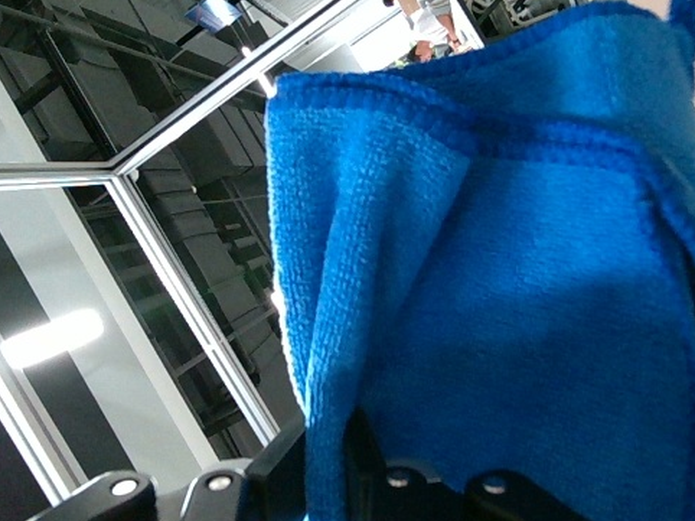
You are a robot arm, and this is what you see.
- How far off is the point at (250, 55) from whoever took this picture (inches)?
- It's 45.7 inches away.
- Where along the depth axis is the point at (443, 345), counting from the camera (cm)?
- 14.6 centimetres, roughly.
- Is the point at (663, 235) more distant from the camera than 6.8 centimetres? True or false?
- True
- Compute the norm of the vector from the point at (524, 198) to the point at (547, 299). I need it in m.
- Around 0.027 metres.
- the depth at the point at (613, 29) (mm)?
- Looks like 140 millimetres.
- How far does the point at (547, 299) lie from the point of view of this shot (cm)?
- Roughly 14.2 centimetres.
